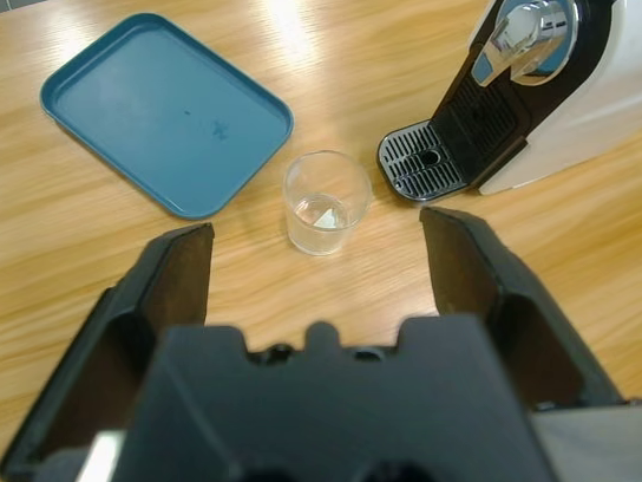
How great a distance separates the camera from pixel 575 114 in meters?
0.253

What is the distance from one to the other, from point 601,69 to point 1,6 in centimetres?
196.1

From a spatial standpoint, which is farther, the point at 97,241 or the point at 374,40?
the point at 374,40

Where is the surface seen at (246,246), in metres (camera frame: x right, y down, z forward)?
(-0.074, 0.005, 0.345)

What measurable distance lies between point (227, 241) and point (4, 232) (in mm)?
211

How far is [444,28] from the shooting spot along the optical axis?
1.507ft

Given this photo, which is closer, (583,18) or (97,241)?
(583,18)

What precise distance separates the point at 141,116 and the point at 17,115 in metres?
0.129

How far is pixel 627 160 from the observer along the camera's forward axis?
0.423m

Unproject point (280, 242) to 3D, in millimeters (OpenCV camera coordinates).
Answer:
(-41, 2, 350)

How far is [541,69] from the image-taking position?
9.40 inches

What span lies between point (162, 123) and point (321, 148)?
0.173 meters

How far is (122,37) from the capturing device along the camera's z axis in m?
0.403

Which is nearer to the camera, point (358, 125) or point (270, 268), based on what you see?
point (270, 268)

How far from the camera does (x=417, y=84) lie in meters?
0.428

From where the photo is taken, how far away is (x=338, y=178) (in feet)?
1.137

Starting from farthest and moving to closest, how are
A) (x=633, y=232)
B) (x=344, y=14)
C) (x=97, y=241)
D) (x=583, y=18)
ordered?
(x=344, y=14)
(x=633, y=232)
(x=97, y=241)
(x=583, y=18)

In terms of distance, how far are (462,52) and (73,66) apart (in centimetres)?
45.5

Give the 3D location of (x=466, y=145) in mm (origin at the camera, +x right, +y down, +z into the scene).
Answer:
(141, -92, 345)

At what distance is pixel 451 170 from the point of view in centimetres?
37.0

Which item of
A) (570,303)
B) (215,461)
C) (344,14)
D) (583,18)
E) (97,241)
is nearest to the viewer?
(215,461)

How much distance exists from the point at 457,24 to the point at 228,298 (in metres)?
0.447

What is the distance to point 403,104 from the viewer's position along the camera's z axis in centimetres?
41.6
